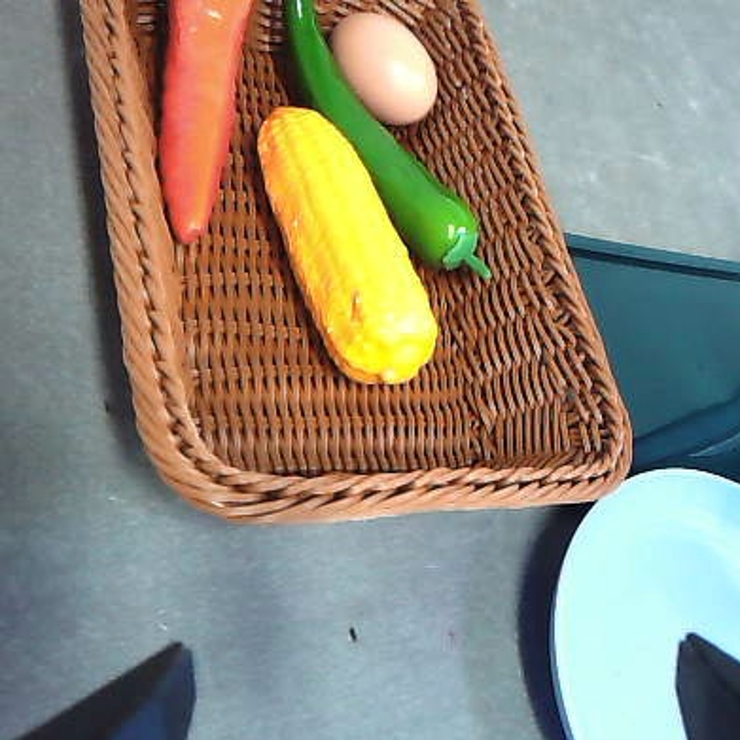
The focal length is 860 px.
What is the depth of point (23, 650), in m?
0.276
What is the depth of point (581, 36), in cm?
60.2
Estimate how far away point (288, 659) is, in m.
0.315
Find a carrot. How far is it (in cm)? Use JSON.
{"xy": [207, 29], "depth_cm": 35.2}
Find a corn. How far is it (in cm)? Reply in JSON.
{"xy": [368, 298], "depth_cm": 32.8}
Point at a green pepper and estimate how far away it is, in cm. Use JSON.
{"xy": [438, 226], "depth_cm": 38.2}
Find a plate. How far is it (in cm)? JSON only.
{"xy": [682, 553], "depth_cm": 42.7}
